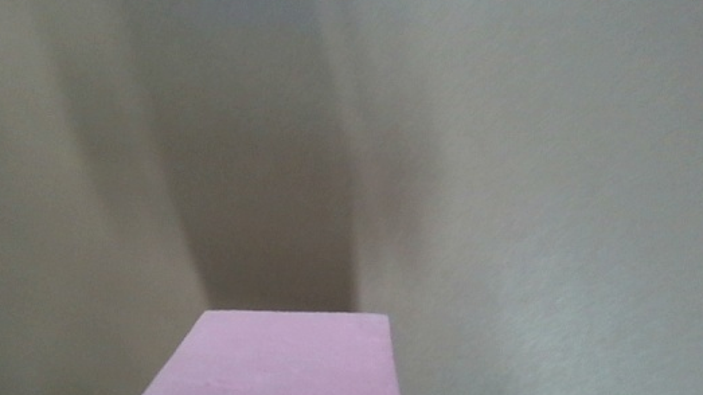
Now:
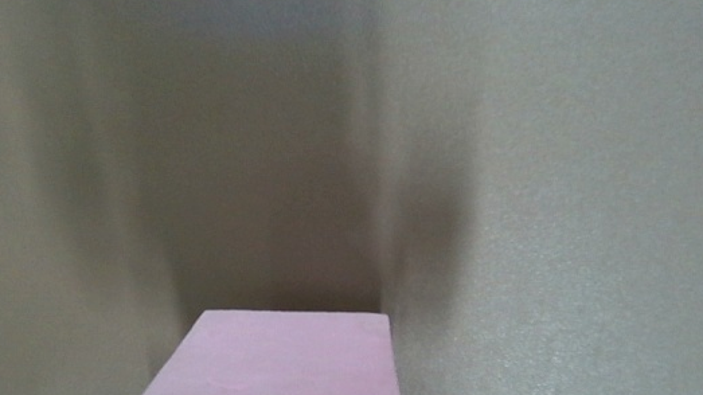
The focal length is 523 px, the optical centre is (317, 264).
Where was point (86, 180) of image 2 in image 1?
out of view
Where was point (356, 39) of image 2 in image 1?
[0, 274]
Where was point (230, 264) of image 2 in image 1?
out of view
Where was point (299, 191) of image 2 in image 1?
[1, 361]
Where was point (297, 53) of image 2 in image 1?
out of view
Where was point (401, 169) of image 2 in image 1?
[50, 342]
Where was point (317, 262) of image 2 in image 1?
out of view
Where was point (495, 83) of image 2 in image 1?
[78, 288]
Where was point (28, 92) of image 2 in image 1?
out of view
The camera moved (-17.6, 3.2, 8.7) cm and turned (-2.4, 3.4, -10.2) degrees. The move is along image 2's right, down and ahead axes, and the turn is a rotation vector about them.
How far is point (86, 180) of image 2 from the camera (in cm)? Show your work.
Match in image 1: out of view, so can't triangulate
Depth by eye ≈ 18.1 cm
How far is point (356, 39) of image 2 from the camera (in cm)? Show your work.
Match in image 1: (0, 274)
Lens distortion: small
Without the rotation = (0, 274) rotated by (2.4, -3.4, 10.2) degrees = (-39, 191)
Shift in x = -39 - 356 = -395 px
Pixels from centre = -39 - 317 = -356 px
Depth = (focal length × move right - pixels from centre × move ahead) / shift = (523 × (-17.6) - (-356) × 8.7) / (-395) = (-9204.8 - (-3097.2)) / (-395) = -6107.6 / (-395) = 15.5 cm
